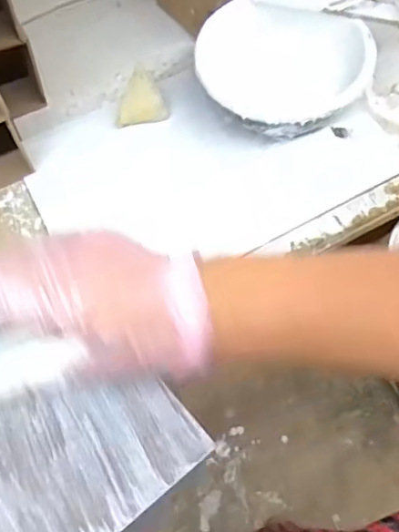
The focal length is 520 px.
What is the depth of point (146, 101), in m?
0.679
